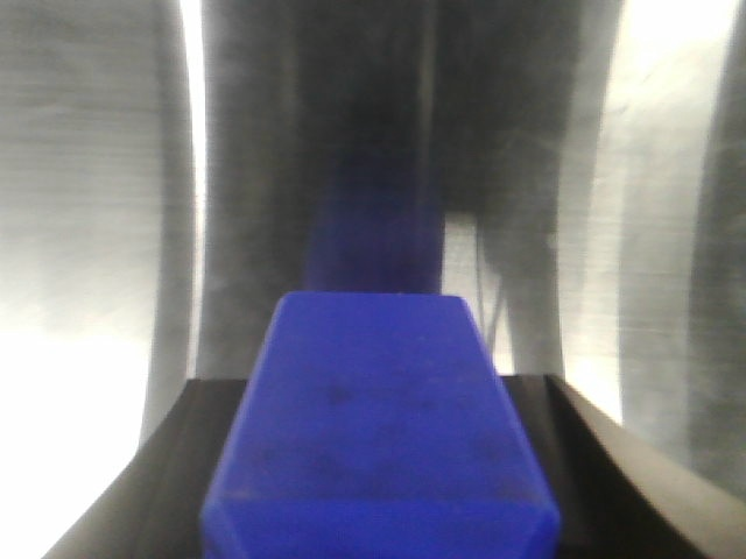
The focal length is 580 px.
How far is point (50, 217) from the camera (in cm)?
14.6
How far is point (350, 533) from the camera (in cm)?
6.3
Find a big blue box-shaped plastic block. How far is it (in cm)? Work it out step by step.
Pixel: (377, 445)
Opposite edges: (233, 425), (520, 425)
Size in pixels = 520 − 233 = 287 px
True size ≈ 3.7 cm
Distance from the camera = focal length × true size ÷ size in pixels = 580 × 3.7 ÷ 287 = 7.5 cm
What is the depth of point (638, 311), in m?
0.150
